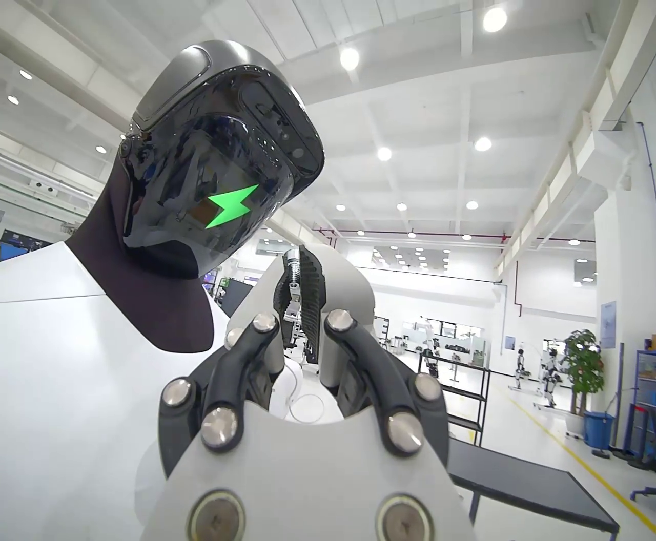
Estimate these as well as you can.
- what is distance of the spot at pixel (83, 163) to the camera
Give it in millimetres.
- 4533 millimetres.
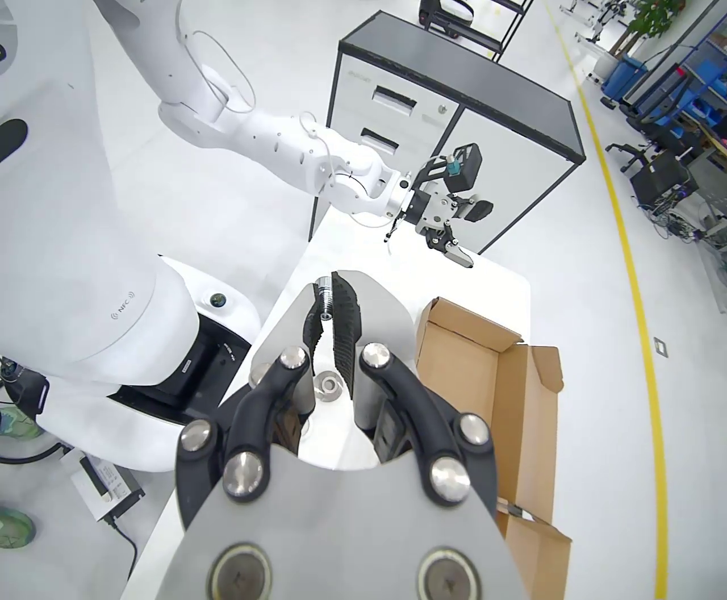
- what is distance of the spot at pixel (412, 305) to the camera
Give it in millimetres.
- 630 millimetres.
